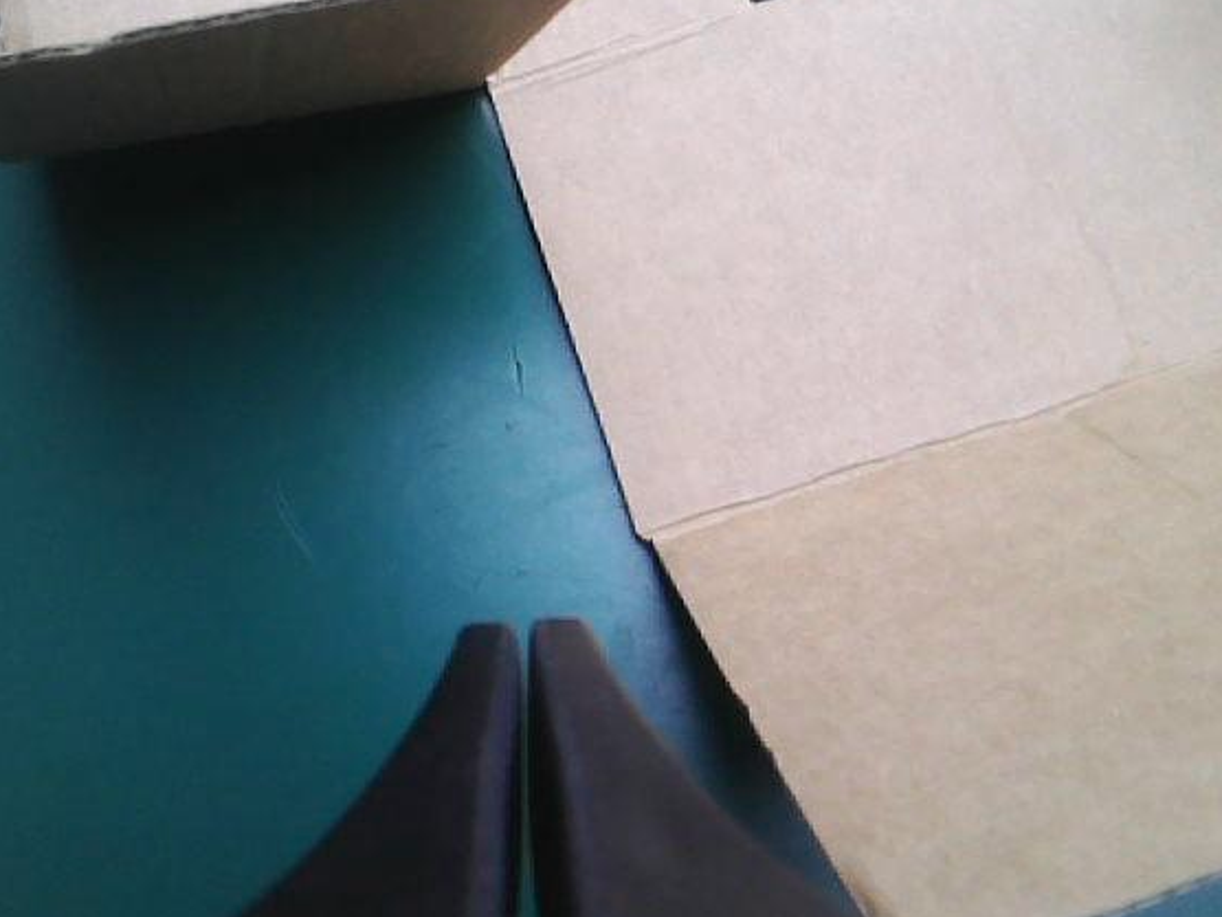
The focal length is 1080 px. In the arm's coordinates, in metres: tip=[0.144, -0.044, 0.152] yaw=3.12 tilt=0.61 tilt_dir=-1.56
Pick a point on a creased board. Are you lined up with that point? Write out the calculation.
Creased board: pixel (886, 212)
Going straight down, the gripper lands at: (538, 698)
Offset right in the image ~ 0.075 m
Offset up in the image ~ 0.096 m
Image right, in the arm's axes = (cos(yaw), sin(yaw)) = (cos(3.12), sin(3.12)) = (-1.000, 0.022)
Image up, in the arm's axes = (-sin(yaw), cos(yaw)) = (-0.022, -1.000)
Move = offset right * image right + offset up * image up = 0.075 * (-1.000, 0.022) + 0.096 * (-0.022, -1.000) = (-0.077, -0.094) m
New position = tip + move = (0.144, -0.044) + (-0.077, -0.094) = (0.067, -0.138) m
Distance to move = sqrt((-0.077)**2 + (-0.094)**2) = 0.122 m
Lined up (within 0.02 m)? 0.122 >= 0.02, so no
